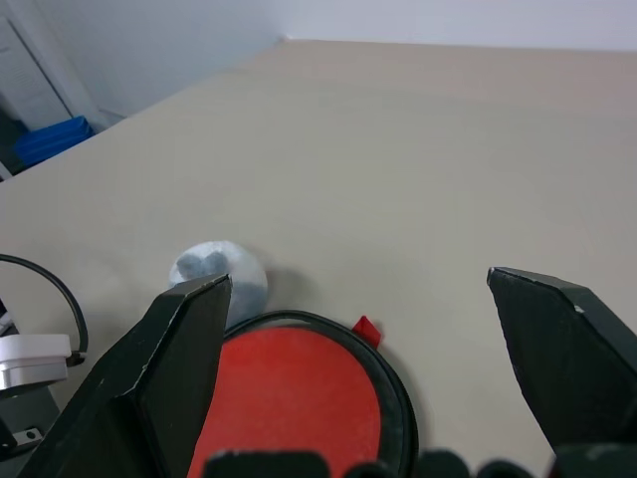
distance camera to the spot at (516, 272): 3.6in
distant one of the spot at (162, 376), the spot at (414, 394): the spot at (414, 394)
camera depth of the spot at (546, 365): 3.0in
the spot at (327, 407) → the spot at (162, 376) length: 7.8in
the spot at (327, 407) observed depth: 9.5in
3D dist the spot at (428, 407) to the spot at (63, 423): 8.7in
